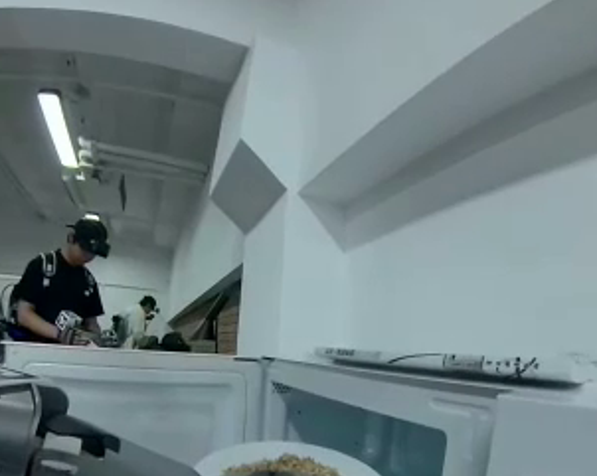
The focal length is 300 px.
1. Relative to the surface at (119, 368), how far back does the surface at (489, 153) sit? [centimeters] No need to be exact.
24 cm.
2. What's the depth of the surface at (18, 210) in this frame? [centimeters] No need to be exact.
373 cm.
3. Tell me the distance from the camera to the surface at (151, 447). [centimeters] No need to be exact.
30 cm.
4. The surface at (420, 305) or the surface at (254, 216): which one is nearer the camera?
The surface at (420, 305).
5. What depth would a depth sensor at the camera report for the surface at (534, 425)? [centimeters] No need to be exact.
9 cm.
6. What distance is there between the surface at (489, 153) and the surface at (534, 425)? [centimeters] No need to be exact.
59 cm.
